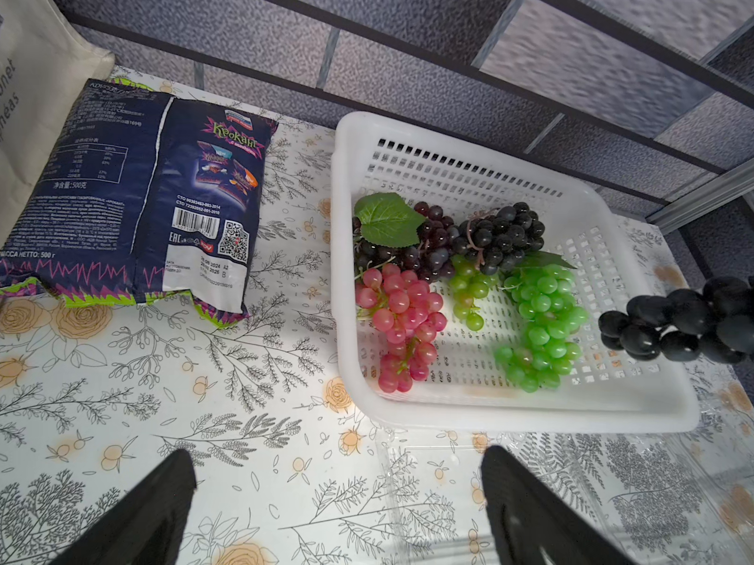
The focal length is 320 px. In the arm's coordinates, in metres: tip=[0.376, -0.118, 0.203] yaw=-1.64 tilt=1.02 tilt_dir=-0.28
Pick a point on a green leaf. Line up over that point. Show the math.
Green leaf: at (390, 220)
Where the gripper would land: (256, 468)
Gap right in the picture ≈ 0.100 m
Gap up in the picture ≈ 0.204 m
Picture right, in the arm's axes = (cos(yaw), sin(yaw)) = (cos(-1.64), sin(-1.64)) = (-0.069, -0.998)
Picture up, in the arm's axes = (-sin(yaw), cos(yaw)) = (0.998, -0.069)
Move = gap right · picture right + gap up · picture up = 0.100 · (-0.069, -0.998) + 0.204 · (0.998, -0.069) = (0.197, -0.114) m
New position = tip + move = (0.376, -0.118) + (0.197, -0.114) = (0.573, -0.232) m
Distance to move = √(0.197² + (-0.114)²) = 0.228 m
Lined up to begin with (within 0.02 m)? 0.228 ≥ 0.02, so no
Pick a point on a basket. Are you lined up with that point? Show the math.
Basket: at (616, 393)
Where the gripper would land: (256, 468)
Gap right in the picture ≈ 0.355 m
Gap up in the picture ≈ 0.065 m
Picture right, in the arm's axes = (cos(yaw), sin(yaw)) = (cos(-1.64), sin(-1.64)) = (-0.069, -0.998)
Picture up, in the arm's axes = (-sin(yaw), cos(yaw)) = (0.998, -0.069)
Move = gap right · picture right + gap up · picture up = 0.355 · (-0.069, -0.998) + 0.065 · (0.998, -0.069) = (0.040, -0.359) m
New position = tip + move = (0.376, -0.118) + (0.040, -0.359) = (0.416, -0.477) m
Distance to move = √(0.040² + (-0.359)²) = 0.361 m
Lined up (within 0.02 m)? 0.361 ≥ 0.02, so no
